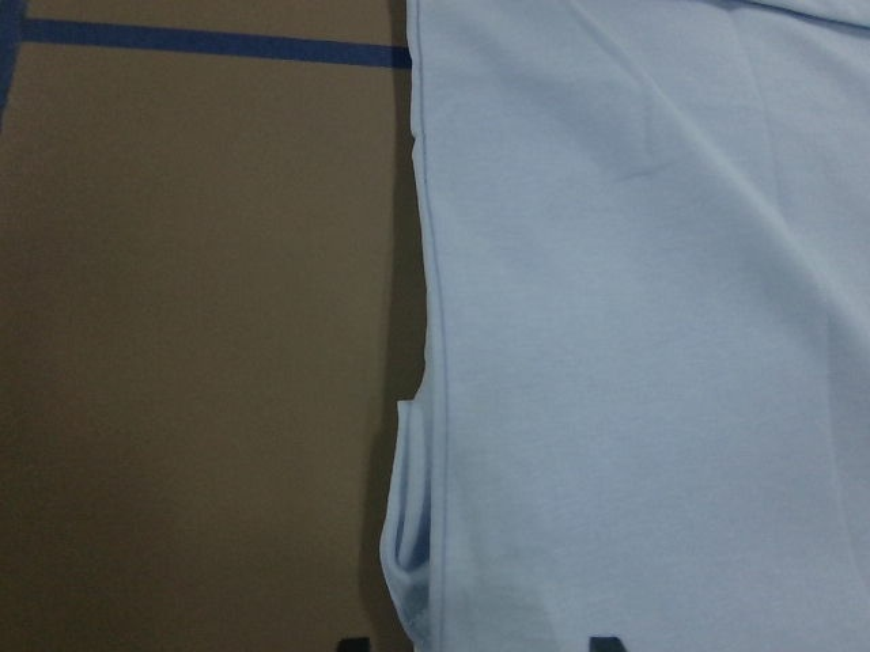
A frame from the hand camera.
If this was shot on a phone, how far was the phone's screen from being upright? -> 69°
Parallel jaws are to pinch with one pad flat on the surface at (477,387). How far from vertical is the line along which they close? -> 4°
